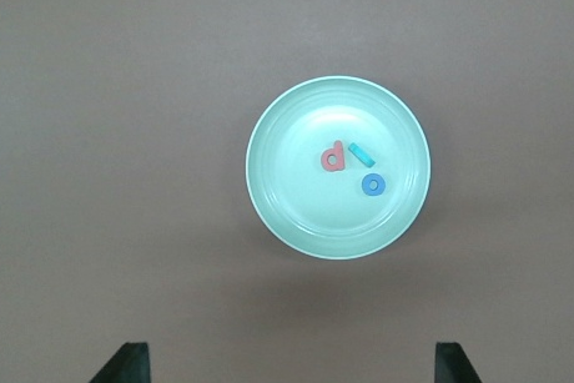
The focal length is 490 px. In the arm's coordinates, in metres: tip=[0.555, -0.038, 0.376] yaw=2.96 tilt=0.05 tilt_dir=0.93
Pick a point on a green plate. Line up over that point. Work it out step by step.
Green plate: pixel (336, 201)
Going straight down, the gripper lands at: (323, 180)
Gap right in the image ≈ 0.014 m
Gap up in the image ≈ -0.024 m
Image right, in the arm's axes = (cos(yaw), sin(yaw)) = (cos(2.96), sin(2.96)) = (-0.984, 0.181)
Image up, in the arm's axes = (-sin(yaw), cos(yaw)) = (-0.181, -0.984)
Move = gap right × image right + gap up × image up = 0.014 × (-0.984, 0.181) + (-0.024) × (-0.181, -0.984) = (-0.009, 0.026) m
New position = tip + move = (0.555, -0.038) + (-0.009, 0.026) = (0.546, -0.012) m
Length of the move = √((-0.009)² + 0.026²) = 0.028 m
Lined up to begin with (within 0.02 m)? 0.028 ≥ 0.02, so no
